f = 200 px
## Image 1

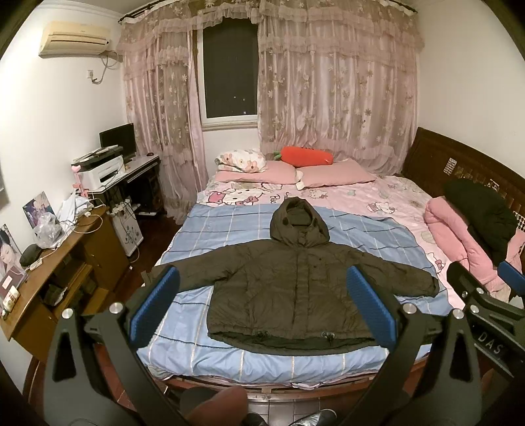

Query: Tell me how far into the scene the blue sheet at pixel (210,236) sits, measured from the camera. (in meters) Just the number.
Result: 1.04
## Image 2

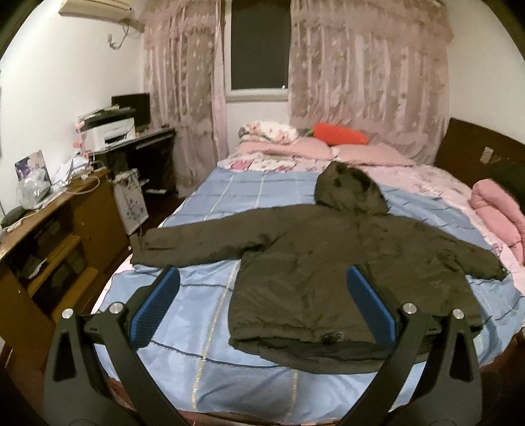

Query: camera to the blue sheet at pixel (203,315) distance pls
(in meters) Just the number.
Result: 0.34
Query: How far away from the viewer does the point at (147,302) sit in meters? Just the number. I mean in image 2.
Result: 0.07
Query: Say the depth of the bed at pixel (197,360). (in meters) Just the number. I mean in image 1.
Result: 0.46
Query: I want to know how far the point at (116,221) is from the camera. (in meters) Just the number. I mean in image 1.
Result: 1.32
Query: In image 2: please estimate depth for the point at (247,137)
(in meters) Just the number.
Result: 1.43
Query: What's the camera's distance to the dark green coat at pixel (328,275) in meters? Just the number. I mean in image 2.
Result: 0.41
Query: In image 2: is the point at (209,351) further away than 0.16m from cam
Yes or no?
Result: Yes.
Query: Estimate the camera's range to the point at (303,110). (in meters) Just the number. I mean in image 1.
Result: 1.66
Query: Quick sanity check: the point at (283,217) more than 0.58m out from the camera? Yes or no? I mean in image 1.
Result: Yes.
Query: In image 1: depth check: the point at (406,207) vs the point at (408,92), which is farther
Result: point at (408,92)
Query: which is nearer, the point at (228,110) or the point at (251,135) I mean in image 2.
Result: point at (251,135)
